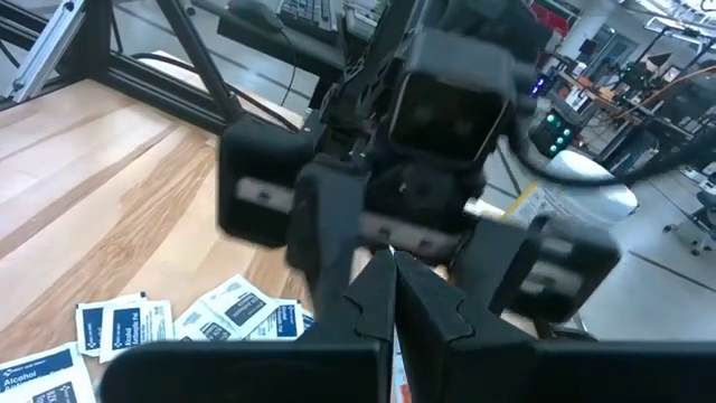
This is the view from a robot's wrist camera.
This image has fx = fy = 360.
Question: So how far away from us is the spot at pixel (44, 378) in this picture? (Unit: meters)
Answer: Maybe 0.248 m.

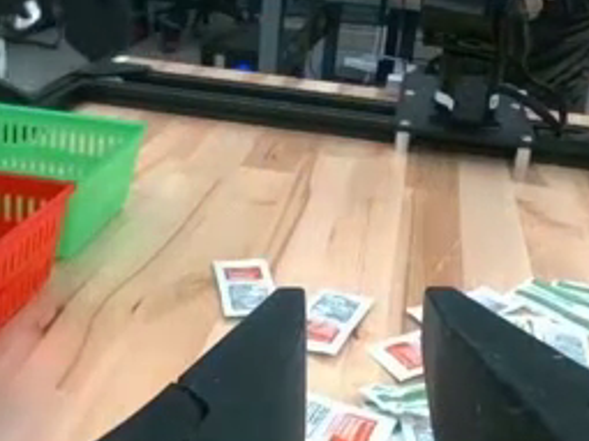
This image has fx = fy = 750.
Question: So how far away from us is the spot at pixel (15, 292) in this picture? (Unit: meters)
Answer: Maybe 0.375 m.

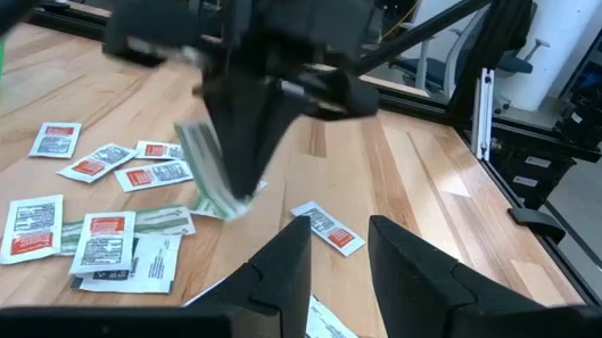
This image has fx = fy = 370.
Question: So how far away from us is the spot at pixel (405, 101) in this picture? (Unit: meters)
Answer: Maybe 0.624 m.

